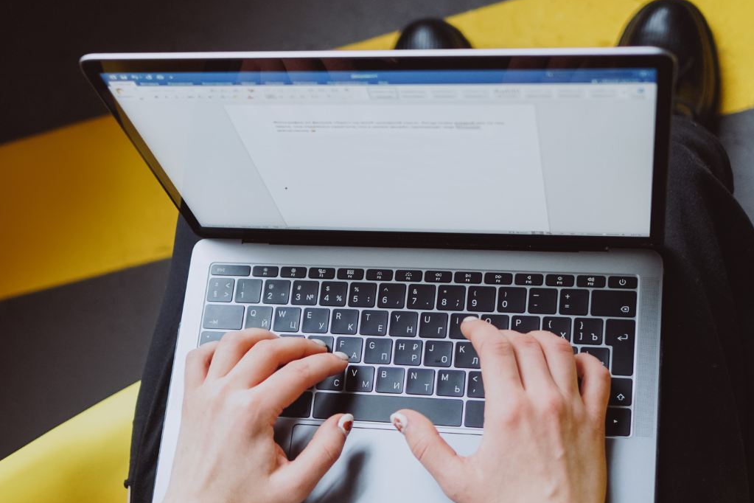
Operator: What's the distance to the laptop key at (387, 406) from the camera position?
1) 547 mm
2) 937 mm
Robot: 1
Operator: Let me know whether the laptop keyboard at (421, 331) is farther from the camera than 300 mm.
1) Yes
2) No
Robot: 1
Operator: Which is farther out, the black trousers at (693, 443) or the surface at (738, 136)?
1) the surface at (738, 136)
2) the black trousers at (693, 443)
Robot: 1
